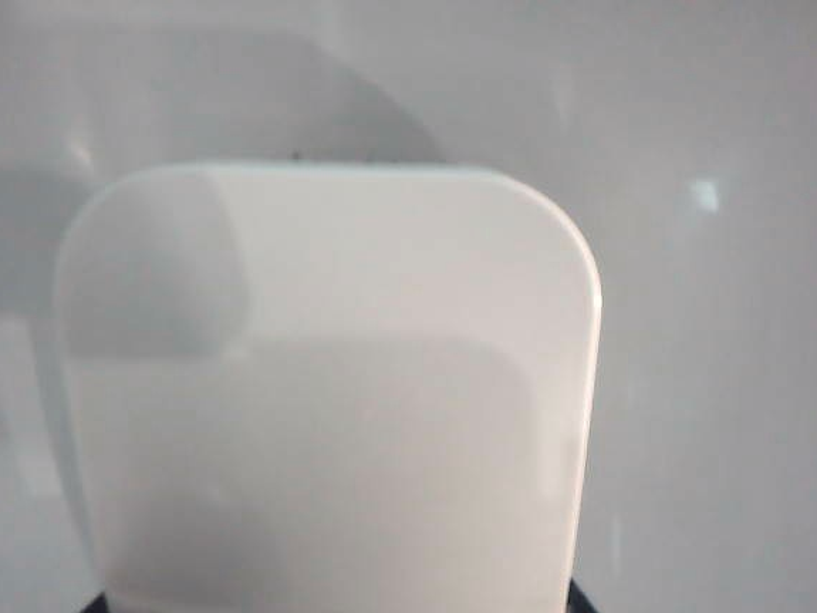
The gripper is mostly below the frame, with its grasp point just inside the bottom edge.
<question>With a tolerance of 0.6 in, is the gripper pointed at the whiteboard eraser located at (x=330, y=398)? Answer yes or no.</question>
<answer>No.</answer>
